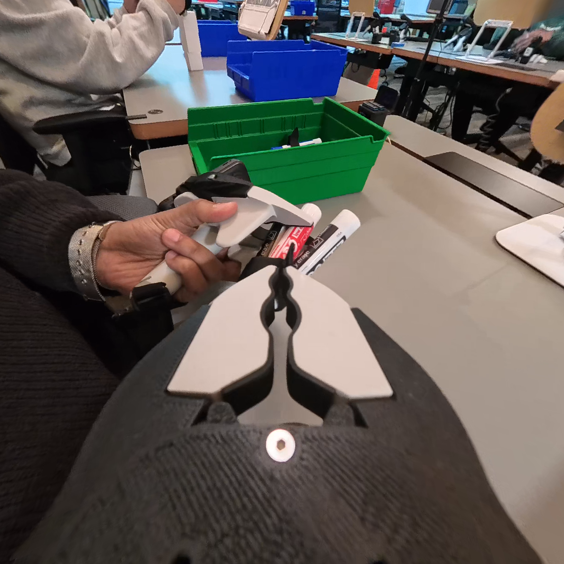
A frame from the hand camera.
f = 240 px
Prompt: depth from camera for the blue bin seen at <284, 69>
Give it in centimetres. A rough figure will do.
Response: Around 62 centimetres.

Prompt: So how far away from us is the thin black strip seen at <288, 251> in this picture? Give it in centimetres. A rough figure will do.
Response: Around 17 centimetres.

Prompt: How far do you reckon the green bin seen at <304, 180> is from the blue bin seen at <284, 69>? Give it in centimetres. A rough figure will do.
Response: Best guess: 46 centimetres.

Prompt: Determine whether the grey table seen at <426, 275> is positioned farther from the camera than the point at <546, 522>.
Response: Yes

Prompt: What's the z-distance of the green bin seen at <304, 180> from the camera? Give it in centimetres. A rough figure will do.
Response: 38 centimetres or so.

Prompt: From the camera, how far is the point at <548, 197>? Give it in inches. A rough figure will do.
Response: Around 18 inches.

